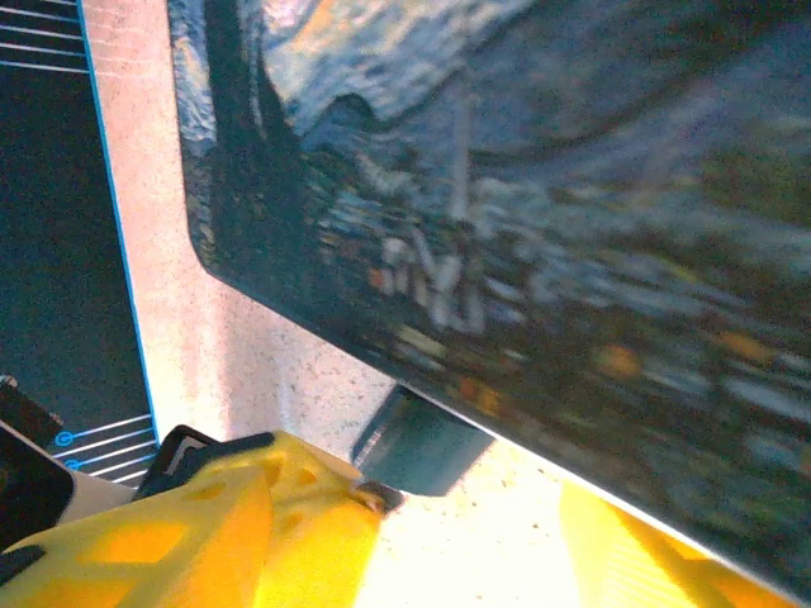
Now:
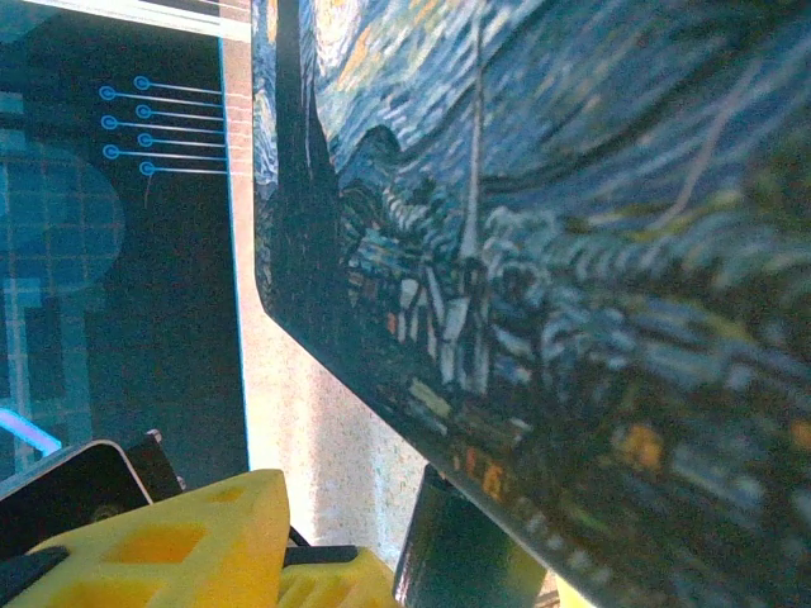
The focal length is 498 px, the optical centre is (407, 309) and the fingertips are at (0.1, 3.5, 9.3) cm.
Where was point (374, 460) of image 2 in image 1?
[288, 378]
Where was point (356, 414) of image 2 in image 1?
[267, 337]
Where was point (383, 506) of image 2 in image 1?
[299, 418]
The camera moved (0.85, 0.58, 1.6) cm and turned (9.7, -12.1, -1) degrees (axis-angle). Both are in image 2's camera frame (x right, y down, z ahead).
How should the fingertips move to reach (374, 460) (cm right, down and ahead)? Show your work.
Match in image 1: (288, 378)
Lens distortion: small
Without the rotation = (288, 378) rotated by (-9.7, 12.1, 1) degrees = (391, 463)
Parallax in x = 391 - 374 = 17 px
Pixels from centre = 391 - 407 = -16 px
Depth = (focal length * move right - pixels from centre * move ahead) / parallax = (498 * 0.85 - (-16) * 1.6) / 17 = (423.3 - (-25.6)) / 17 = 448.9 / 17 = 26.4 cm
Right of the camera = (x - centre x) * depth / focal length = (374 - 407) * 26.4 / 498 = -1.7 cm
Down from the camera = (y - centre y) * depth / focal length = (460 - 309) * 26.4 / 498 = 8.0 cm
From the fingertips = (right, down, depth) - fingertips = (-1.7, 8.0, 26.4) - (0.1, 3.5, 9.3) = (-1.8, 4.5, 17.1) cm
Would closing now pinch that exact spot? no
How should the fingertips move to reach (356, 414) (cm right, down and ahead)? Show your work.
Match in image 1: (267, 337)
Lens distortion: small
Without the rotation = (267, 337) rotated by (-9.7, 12.1, 1) degrees = (373, 419)
Parallax in x = 373 - 356 = 17 px
Pixels from centre = 373 - 407 = -34 px
Depth = (focal length * move right - pixels from centre * move ahead) / parallax = (498 * 0.85 - (-34) * 1.6) / 17 = (423.3 - (-54.4)) / 17 = 477.7 / 17 = 28.1 cm
Right of the camera = (x - centre x) * depth / focal length = (356 - 407) * 28.1 / 498 = -2.9 cm
Down from the camera = (y - centre y) * depth / focal length = (414 - 309) * 28.1 / 498 = 5.9 cm
From the fingertips = (right, down, depth) - fingertips = (-2.9, 5.9, 28.1) - (0.1, 3.5, 9.3) = (-3.0, 2.4, 18.8) cm
Would closing now pinch that exact spot? no
